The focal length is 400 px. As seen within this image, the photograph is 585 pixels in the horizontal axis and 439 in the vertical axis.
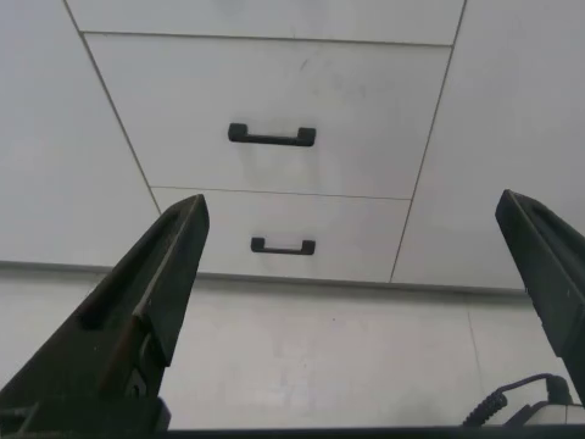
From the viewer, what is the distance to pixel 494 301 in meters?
0.78

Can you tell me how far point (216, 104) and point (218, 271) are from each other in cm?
34.0

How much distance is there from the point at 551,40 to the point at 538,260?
36.0cm

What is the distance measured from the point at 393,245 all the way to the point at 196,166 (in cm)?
31.3

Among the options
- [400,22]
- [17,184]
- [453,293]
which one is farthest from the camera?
[453,293]

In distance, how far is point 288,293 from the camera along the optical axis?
2.644 feet

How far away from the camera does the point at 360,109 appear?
0.44m

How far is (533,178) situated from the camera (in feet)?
1.59

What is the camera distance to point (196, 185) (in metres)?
0.56

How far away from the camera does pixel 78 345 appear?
80mm

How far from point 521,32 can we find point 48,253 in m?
0.77

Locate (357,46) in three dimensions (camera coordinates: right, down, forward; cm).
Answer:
(6.4, -16.9, 38.8)

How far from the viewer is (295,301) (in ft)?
2.60

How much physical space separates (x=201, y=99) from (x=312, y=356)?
19.36 inches

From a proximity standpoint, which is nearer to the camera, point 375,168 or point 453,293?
point 375,168

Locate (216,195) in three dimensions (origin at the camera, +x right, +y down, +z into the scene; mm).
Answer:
(-105, -33, 571)

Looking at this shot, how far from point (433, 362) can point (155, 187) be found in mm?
563

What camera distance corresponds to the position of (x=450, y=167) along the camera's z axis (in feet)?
1.60

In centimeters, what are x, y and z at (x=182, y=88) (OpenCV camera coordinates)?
(-11.9, -14.3, 44.7)

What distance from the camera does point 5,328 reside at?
778 mm

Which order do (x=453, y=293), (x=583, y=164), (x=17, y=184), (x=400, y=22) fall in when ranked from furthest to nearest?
1. (x=453, y=293)
2. (x=17, y=184)
3. (x=583, y=164)
4. (x=400, y=22)

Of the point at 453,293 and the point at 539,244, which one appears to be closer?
the point at 539,244
